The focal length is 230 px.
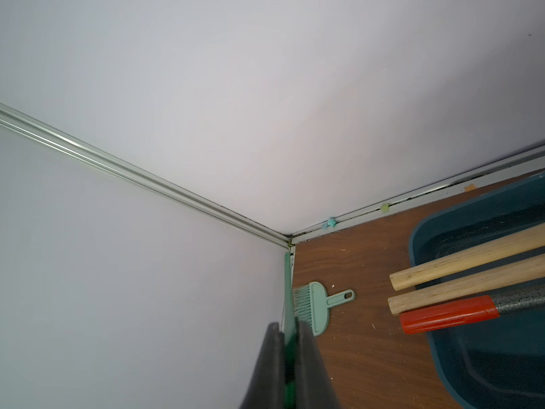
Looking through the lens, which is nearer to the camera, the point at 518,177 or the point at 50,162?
the point at 518,177

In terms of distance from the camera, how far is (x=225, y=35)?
0.932 ft

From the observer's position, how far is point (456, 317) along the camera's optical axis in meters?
0.271

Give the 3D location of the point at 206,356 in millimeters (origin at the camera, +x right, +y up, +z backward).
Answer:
(-150, -325, -530)

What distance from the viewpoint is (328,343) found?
20.27 inches

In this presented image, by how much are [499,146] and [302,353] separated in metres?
0.469

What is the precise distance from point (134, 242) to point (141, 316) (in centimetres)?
14.5

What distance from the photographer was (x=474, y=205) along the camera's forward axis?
321 millimetres

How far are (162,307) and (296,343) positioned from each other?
1.717 ft

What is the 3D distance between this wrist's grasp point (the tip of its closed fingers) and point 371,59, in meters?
0.309

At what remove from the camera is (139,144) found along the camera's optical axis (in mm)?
473

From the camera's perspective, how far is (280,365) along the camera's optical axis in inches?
2.64

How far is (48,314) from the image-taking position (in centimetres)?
40.5

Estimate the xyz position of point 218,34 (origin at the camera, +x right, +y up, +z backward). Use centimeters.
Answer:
(-6.5, 19.3, -28.4)

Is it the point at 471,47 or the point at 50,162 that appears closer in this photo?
the point at 471,47

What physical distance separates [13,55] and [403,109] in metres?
0.564

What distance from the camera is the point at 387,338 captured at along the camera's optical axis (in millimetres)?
418

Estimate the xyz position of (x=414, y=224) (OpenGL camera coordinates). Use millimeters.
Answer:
(290, -38, -453)

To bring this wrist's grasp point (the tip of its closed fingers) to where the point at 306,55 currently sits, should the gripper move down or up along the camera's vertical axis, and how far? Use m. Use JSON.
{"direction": "up", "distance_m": 0.226}

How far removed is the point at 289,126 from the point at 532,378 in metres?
0.450

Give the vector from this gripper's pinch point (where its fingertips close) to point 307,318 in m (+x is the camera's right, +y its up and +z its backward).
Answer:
(0.083, -0.222, -0.489)

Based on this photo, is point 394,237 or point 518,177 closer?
point 518,177

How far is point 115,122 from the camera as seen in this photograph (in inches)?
16.88

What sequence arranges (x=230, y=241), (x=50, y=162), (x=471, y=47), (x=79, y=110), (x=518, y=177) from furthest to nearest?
1. (x=230, y=241)
2. (x=50, y=162)
3. (x=79, y=110)
4. (x=518, y=177)
5. (x=471, y=47)

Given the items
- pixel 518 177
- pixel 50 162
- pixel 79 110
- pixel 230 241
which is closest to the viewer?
pixel 518 177

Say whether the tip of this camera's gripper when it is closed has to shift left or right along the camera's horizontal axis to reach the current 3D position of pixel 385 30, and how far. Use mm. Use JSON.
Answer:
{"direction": "right", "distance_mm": 117}

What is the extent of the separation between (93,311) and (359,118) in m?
0.569
